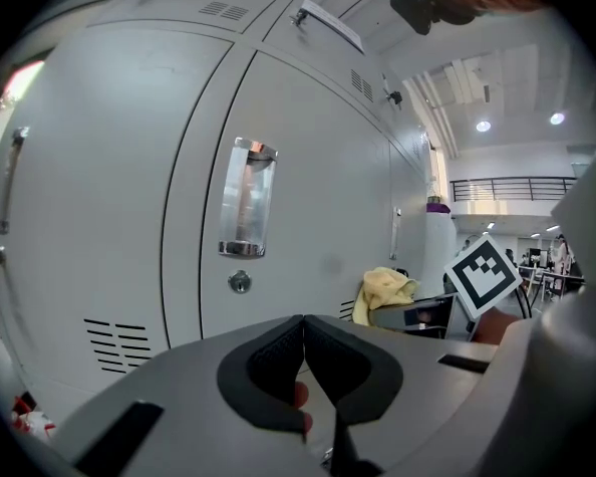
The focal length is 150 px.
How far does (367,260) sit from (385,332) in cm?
16.7

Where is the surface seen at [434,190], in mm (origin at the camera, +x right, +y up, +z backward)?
(677, 244, -581)

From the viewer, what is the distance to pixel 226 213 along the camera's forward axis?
12.0cm

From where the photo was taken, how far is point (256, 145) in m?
0.129

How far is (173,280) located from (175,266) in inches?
0.46

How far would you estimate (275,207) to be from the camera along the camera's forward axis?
5.65 inches

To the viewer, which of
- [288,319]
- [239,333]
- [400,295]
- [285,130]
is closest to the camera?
[239,333]

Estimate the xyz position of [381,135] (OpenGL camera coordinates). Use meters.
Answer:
(0.169, 0.211, -0.251)

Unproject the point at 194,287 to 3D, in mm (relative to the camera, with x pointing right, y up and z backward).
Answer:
(-86, -40, -108)

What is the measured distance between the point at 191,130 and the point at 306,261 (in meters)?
0.169

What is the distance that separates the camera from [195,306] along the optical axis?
0.108 metres

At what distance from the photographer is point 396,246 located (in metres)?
0.285

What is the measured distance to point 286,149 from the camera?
14.6 cm

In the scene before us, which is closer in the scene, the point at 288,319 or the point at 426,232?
the point at 288,319

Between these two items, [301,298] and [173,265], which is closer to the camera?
[173,265]

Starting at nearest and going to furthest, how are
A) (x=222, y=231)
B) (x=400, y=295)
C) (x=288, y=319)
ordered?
(x=288, y=319) < (x=222, y=231) < (x=400, y=295)

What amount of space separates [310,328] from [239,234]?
0.094m

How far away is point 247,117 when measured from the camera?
0.122 metres

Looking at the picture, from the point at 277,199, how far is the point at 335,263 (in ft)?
0.354

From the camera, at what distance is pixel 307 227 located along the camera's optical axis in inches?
6.45

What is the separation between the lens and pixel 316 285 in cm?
17.5

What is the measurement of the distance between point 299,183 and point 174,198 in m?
0.117

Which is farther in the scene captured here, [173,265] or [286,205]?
[286,205]
